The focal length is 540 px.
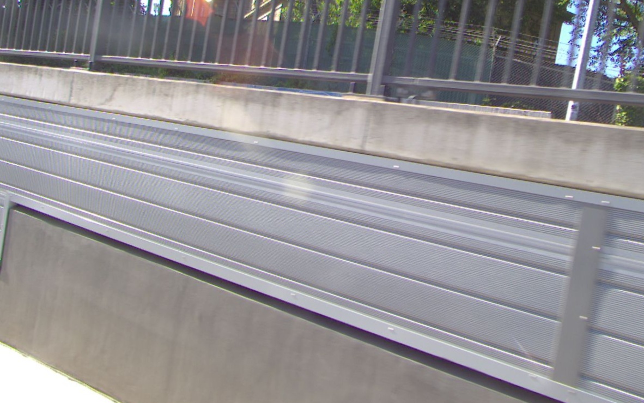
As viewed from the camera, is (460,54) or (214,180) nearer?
(460,54)

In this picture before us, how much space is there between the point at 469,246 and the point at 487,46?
88 centimetres

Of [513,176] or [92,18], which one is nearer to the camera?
[513,176]

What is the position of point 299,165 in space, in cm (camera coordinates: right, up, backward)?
(-10, 17, -268)

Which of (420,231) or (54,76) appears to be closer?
(420,231)

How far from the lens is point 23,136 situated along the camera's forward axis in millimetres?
4167

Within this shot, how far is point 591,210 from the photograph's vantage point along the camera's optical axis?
6.29 ft

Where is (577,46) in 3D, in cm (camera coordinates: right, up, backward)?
(106, 62, -214)

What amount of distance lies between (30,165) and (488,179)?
133 inches

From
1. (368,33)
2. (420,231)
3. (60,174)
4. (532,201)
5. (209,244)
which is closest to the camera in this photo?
(532,201)

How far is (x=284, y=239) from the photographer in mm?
2693

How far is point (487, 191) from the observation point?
215 centimetres

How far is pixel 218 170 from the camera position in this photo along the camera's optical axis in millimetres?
3005

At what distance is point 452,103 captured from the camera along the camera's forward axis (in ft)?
37.3

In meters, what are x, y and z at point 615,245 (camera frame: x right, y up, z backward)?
(1.06, -0.15, -1.87)

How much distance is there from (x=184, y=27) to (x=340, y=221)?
186cm

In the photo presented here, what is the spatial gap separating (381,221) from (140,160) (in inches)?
67.5

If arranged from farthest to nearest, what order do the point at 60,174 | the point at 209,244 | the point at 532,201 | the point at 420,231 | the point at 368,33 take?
the point at 60,174, the point at 209,244, the point at 368,33, the point at 420,231, the point at 532,201

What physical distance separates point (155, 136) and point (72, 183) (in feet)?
2.84

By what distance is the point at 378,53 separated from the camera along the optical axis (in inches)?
104

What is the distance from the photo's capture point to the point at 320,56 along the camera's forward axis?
9.59 ft

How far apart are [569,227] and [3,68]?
442cm

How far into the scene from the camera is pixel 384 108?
8.13ft
